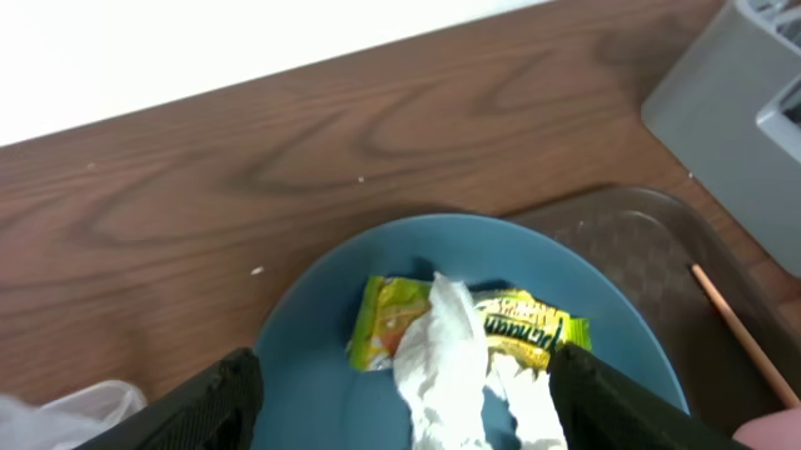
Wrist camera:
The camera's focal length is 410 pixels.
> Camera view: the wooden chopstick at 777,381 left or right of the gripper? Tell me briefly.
Right for the wooden chopstick at 777,381.
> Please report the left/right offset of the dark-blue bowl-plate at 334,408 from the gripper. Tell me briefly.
Just about 3.5cm to the left.
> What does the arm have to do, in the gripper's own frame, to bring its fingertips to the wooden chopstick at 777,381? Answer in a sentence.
The hand-frame displacement from the fingertips to the wooden chopstick at 777,381 is 21.2cm to the right, 10.7cm down and 9.5cm forward.
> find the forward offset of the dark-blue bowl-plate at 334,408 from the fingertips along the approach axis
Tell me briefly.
Roughly 7.4cm.
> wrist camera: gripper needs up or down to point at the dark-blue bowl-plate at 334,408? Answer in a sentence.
Shift down, then it points at the dark-blue bowl-plate at 334,408.
